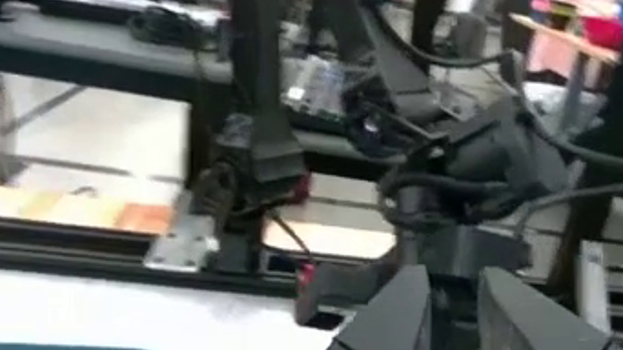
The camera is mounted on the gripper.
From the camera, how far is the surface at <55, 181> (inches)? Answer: about 107.6 in
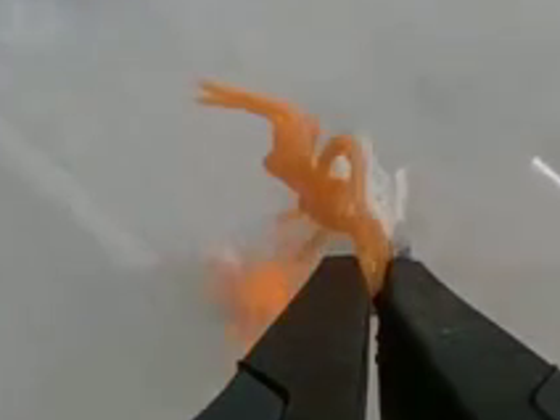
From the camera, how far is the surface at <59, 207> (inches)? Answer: about 8.2 in
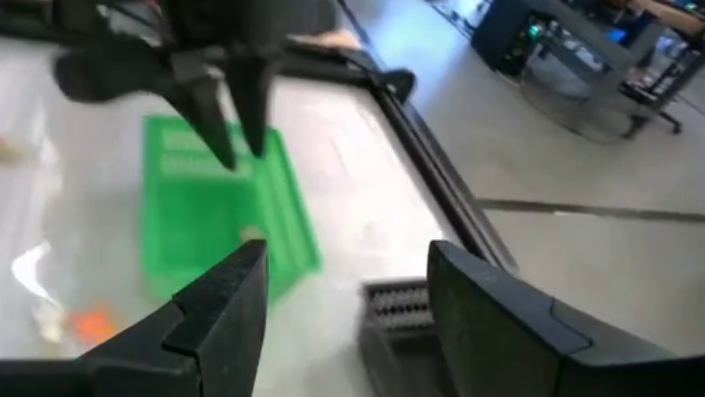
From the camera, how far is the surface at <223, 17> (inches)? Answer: about 9.9 in
